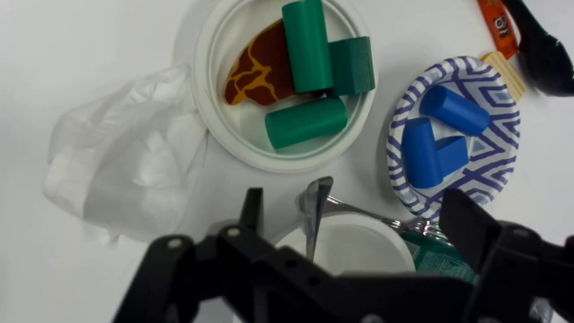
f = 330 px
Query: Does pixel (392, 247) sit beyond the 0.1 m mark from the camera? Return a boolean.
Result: True
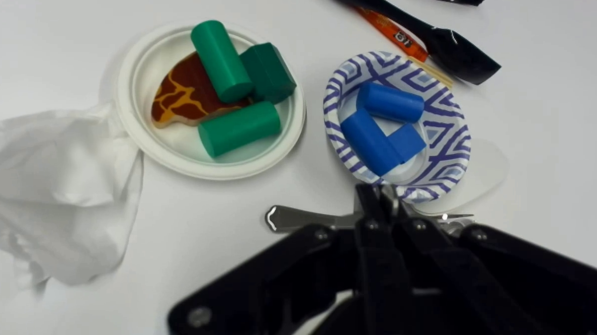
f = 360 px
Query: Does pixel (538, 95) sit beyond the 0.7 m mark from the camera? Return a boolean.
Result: False
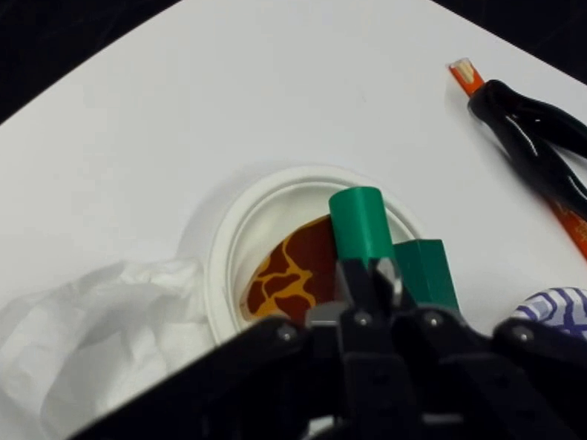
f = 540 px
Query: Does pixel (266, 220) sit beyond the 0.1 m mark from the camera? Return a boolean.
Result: True
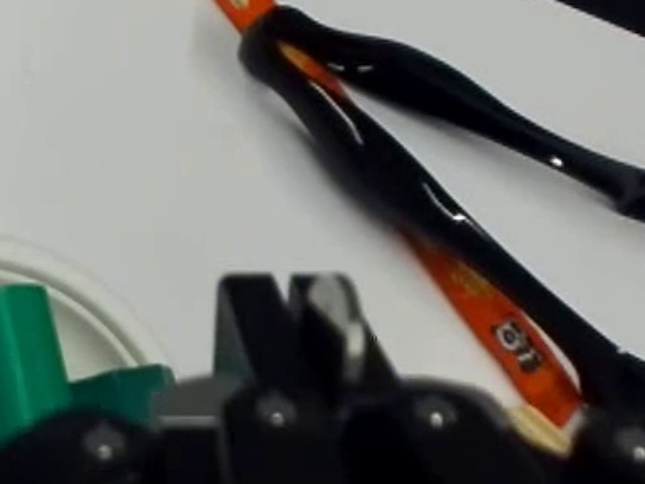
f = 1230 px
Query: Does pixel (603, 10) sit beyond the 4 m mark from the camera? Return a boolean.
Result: False
